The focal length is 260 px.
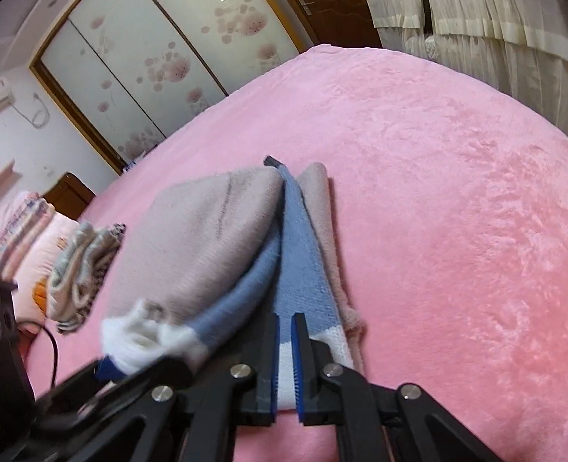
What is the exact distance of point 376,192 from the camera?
0.689ft

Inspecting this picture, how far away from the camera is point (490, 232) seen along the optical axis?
0.132 m

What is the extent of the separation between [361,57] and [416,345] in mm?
673

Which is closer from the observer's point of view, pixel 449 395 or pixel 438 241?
pixel 449 395

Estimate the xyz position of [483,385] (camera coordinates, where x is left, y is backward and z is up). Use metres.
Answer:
(-0.105, -0.081, -0.077)

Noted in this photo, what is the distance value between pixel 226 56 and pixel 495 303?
224.3 centimetres

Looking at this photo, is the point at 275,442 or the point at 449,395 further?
the point at 275,442

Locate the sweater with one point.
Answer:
[216, 234]

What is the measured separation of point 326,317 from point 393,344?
4.5 centimetres

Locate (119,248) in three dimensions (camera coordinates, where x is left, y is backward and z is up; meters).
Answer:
(0.412, -0.538, -0.035)

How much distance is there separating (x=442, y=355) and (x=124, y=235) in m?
0.698

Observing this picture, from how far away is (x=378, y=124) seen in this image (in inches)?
11.00

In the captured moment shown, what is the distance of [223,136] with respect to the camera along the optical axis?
24.22 inches

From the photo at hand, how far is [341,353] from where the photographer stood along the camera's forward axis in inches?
4.61

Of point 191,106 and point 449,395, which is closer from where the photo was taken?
point 449,395

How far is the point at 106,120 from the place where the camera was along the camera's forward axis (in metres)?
1.897

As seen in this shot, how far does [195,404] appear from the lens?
2.29 inches

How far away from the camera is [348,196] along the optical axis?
0.734 feet
